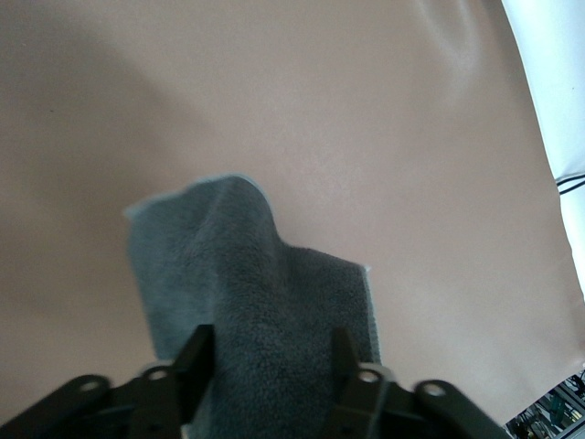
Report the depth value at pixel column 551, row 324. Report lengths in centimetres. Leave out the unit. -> 87.6
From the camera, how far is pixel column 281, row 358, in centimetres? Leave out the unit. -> 13.6
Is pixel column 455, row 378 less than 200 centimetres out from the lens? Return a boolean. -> True
